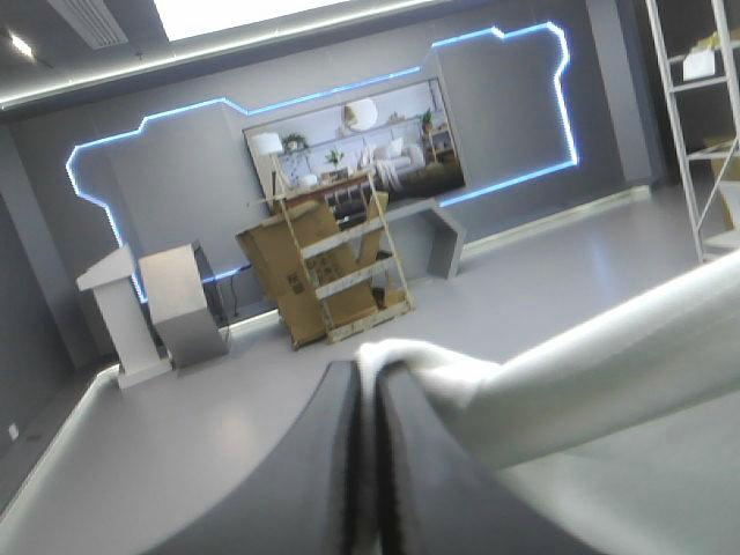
Q: Does the camera see pixel 34,409 at a greater distance than pixel 138,109?
A: nope
Q: More than 12 ft between the camera and pixel 332,195?
A: yep
Q: Who is nearer to the camera, pixel 17,369 or pixel 227,179?
A: pixel 17,369
Q: Tell me the distance from the camera to pixel 382,279. Measure in feet.
A: 15.5 ft
Q: How far is pixel 414,185 from me, looking through this camera in feet?
A: 18.6 ft
Q: I'm wondering how far pixel 227,179 is from pixel 332,195. Measure in feet.
A: 3.4 ft
